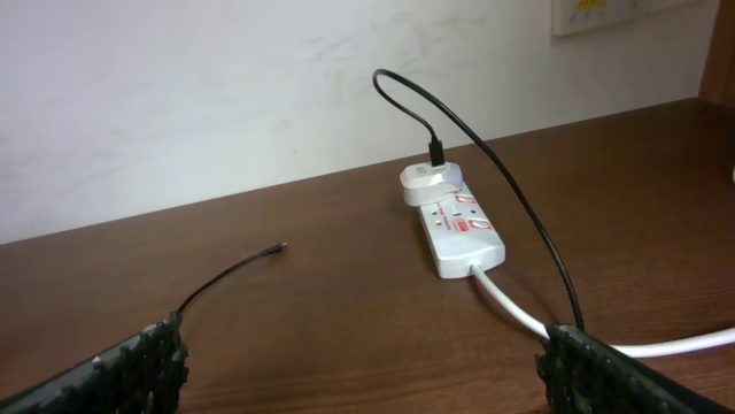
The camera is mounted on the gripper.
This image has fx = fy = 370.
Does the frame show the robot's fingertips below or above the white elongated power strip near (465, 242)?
Below.
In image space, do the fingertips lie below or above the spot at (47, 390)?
Above.
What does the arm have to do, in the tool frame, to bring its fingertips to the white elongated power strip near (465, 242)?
3.7 in to the right, 4.2 in down, 9.3 in forward.
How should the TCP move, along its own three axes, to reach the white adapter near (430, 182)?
2.8 in to the right, 3.1 in down, 12.6 in forward.
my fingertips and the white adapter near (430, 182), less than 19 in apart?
Yes.
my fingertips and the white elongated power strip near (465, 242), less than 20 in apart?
Yes.
